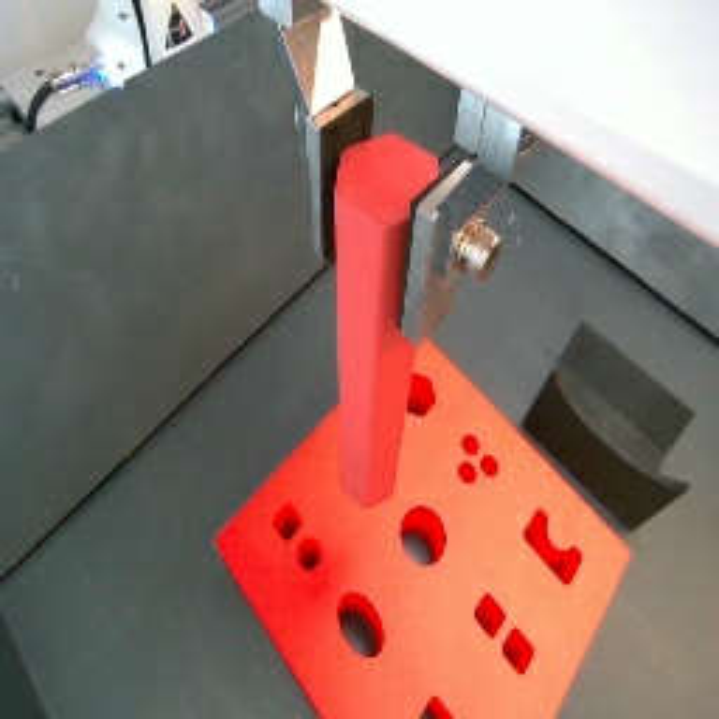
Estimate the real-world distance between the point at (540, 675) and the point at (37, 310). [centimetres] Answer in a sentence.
Measured in 3D, the distance from the point at (540, 675) to the point at (37, 310) is 43.2 cm.

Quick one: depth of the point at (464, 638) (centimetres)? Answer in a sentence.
The camera sees the point at (464, 638) at a depth of 30.6 cm.

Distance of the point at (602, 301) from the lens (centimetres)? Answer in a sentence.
Looking through the camera, the point at (602, 301) is about 51.4 cm away.

